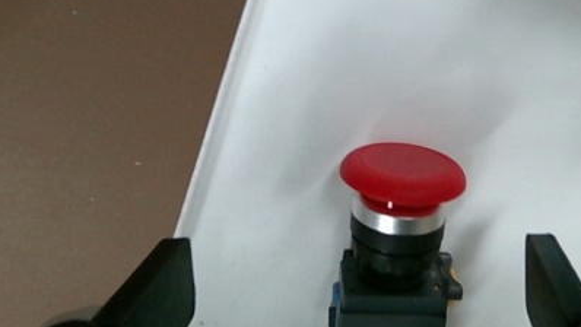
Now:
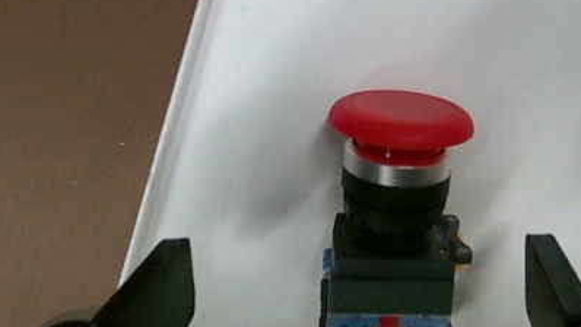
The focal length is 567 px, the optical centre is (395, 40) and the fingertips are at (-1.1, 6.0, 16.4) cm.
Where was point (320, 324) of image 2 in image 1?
out of view
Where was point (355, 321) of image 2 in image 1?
out of view
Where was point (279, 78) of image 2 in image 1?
[296, 130]
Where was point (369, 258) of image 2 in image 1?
[372, 294]
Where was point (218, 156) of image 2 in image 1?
[240, 198]
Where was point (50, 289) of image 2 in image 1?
[68, 299]
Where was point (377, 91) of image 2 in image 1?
[383, 144]
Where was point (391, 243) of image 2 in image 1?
[392, 281]
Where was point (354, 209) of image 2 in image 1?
[360, 251]
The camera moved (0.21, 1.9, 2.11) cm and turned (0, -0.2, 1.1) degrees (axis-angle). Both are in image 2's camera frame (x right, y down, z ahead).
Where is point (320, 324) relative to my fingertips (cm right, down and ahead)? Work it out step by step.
In image 1: out of view, so can't triangulate
Estimated depth ≈ 15.4 cm
Right of the camera = (x − centre x) × depth ÷ focal length = (320 − 395) × 15.4 ÷ 567 = -2.0 cm
Down from the camera = (y − centre y) × depth ÷ focal length = (324 − 40) × 15.4 ÷ 567 = 7.7 cm
Offset = (right, down, depth) − fingertips = (-2.0, 7.7, 15.4) − (-1.1, 6.0, 16.4) = (-0.9, 1.7, -1.0) cm
Between the fingers? maybe
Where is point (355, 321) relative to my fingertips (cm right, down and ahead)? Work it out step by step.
In image 1: out of view, so can't triangulate
Estimated depth ≈ 14.4 cm
Right of the camera = (x − centre x) × depth ÷ focal length = (355 − 395) × 14.4 ÷ 567 = -1.0 cm
Down from the camera = (y − centre y) × depth ÷ focal length = (321 − 40) × 14.4 ÷ 567 = 7.1 cm
Offset = (right, down, depth) − fingertips = (-1.0, 7.1, 14.4) − (-1.1, 6.0, 16.4) = (0.1, 1.1, -2.0) cm
Between the fingers? maybe
